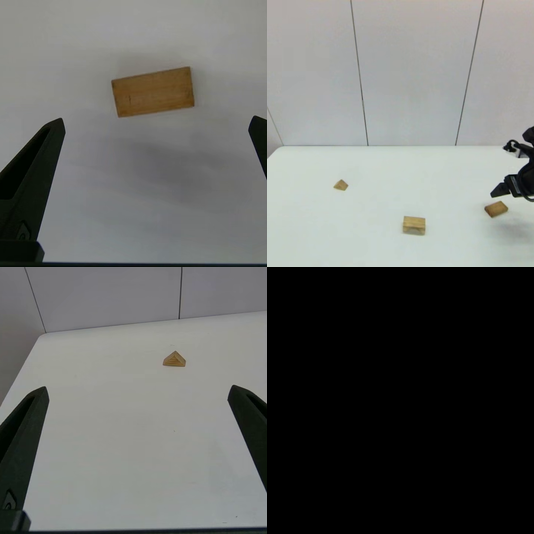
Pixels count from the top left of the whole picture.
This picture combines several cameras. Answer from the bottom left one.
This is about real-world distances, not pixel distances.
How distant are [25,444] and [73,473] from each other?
0.875 ft

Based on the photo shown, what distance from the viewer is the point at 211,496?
296mm

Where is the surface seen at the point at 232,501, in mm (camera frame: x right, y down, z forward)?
(119, 122, 290)

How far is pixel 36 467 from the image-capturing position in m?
0.34

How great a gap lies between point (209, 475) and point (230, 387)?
20.4cm

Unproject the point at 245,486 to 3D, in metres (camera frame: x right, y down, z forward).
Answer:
(0.141, 0.108, 0.304)

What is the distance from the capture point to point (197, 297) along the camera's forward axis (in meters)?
0.68

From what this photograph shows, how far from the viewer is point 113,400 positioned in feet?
1.48

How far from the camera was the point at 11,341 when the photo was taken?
0.73m

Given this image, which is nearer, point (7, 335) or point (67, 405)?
point (67, 405)

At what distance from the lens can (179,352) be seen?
0.57m

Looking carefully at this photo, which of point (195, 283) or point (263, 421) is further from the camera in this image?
point (195, 283)

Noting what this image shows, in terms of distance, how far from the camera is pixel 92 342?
64.4cm

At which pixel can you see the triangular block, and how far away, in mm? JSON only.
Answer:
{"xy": [174, 359], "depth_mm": 521}

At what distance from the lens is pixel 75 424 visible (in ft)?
1.34

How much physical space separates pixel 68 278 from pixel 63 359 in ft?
0.73

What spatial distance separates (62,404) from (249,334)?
489 mm

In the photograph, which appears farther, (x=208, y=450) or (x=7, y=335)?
(x=7, y=335)
